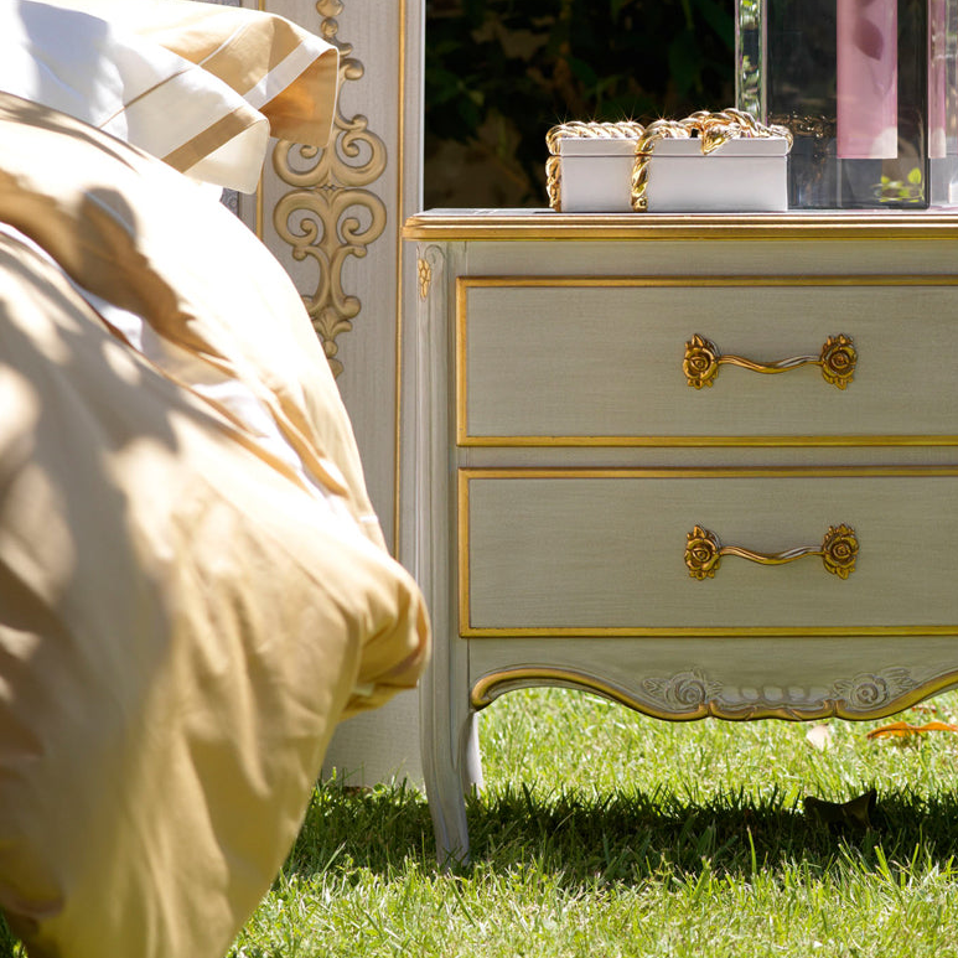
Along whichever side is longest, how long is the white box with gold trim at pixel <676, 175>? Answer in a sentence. Physically, the white box with gold trim at pixel <676, 175> is about 0.18 meters in length.
